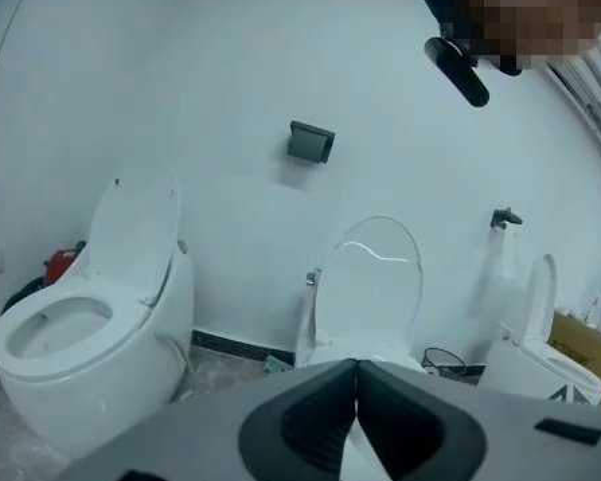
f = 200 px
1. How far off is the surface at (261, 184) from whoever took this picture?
88.0cm.
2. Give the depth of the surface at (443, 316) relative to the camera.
89.2cm.
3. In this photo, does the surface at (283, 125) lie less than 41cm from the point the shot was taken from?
No.
